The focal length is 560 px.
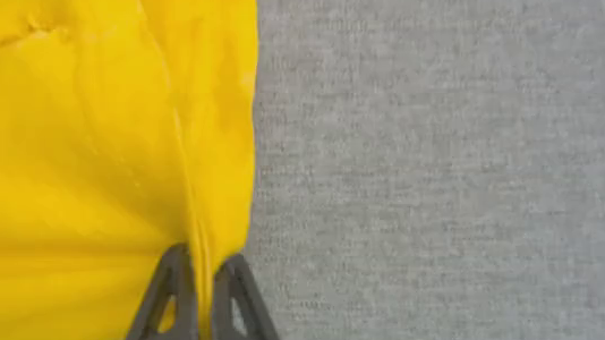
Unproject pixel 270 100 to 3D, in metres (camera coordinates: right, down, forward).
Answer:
(-0.009, -0.018, 0.153)

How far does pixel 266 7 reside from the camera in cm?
15.8

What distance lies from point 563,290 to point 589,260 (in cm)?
1.1

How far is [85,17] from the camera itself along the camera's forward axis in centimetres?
13.6

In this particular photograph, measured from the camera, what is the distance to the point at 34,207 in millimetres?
128

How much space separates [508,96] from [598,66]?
27mm

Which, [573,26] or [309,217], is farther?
[573,26]

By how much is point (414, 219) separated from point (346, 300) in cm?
2.7

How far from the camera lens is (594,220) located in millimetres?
161

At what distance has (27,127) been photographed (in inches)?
5.07

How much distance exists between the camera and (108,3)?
138mm

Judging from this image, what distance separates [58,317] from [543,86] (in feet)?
0.461

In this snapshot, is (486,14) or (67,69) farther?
(486,14)

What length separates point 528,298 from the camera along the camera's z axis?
0.508 feet

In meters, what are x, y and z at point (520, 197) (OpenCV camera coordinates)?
(0.055, 0.008, 0.159)

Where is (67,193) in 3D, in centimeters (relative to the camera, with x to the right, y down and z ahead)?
(-5.7, 0.6, 13.0)

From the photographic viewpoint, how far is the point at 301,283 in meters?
0.146

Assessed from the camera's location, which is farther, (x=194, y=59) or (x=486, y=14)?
(x=486, y=14)

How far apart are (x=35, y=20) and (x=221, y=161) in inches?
2.59

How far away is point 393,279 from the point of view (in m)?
0.149

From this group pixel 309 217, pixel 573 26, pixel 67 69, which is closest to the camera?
pixel 67 69

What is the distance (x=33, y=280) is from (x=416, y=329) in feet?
0.321

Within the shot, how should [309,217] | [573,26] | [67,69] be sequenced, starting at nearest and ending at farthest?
[67,69] < [309,217] < [573,26]
